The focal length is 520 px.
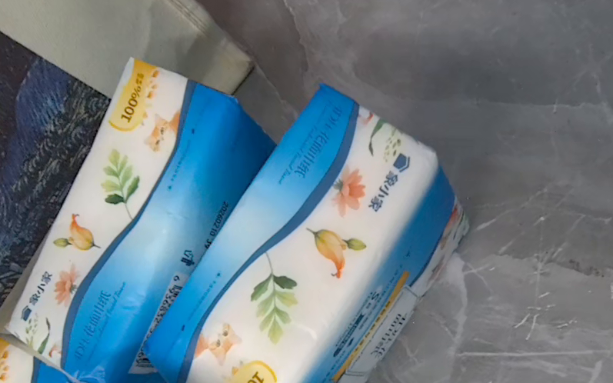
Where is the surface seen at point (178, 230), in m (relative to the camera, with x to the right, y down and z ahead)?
(-0.055, 0.017, 0.233)

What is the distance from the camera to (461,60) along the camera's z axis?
0.298 meters

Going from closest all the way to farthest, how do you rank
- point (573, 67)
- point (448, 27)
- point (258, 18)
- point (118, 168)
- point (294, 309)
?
point (294, 309), point (118, 168), point (573, 67), point (448, 27), point (258, 18)

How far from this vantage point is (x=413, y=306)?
9.55 inches

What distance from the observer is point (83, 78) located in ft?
0.925

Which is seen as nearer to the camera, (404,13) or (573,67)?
(573,67)

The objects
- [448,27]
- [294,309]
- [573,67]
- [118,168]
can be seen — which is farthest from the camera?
[448,27]

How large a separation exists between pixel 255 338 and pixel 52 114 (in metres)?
0.157

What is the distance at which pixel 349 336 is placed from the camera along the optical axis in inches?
7.87

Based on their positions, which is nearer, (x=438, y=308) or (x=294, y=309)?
(x=294, y=309)

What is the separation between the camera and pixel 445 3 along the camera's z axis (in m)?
0.312

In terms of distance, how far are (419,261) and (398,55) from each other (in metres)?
0.140

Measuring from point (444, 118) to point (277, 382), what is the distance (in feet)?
0.560

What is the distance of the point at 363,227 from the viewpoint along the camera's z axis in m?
0.194

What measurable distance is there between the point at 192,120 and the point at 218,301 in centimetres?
7.6

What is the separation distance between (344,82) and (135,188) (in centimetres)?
14.1

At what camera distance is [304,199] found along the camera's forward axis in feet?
0.685

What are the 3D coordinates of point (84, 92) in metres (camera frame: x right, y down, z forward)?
(-0.110, -0.044, 0.285)

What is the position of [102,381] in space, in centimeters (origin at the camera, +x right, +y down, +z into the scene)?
(-8.7, 7.7, 22.3)

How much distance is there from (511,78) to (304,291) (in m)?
0.169

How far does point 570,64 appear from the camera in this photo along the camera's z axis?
272 millimetres

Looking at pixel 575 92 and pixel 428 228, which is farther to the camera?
pixel 575 92

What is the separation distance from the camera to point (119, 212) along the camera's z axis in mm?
244
